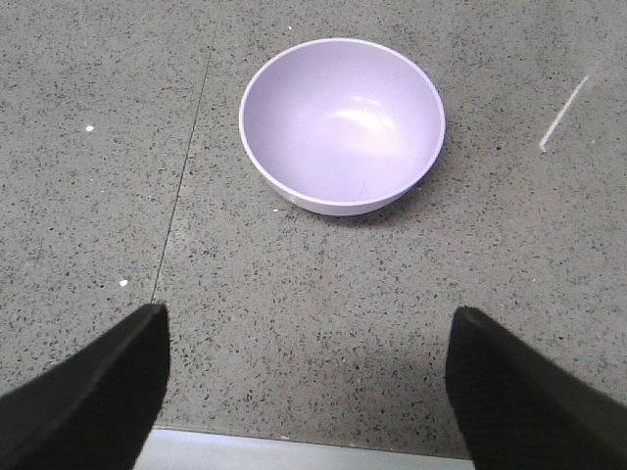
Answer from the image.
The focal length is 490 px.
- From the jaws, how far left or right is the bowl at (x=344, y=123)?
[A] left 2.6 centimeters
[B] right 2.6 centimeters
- [B]
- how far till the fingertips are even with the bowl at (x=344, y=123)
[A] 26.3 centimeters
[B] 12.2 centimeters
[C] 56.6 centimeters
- [A]
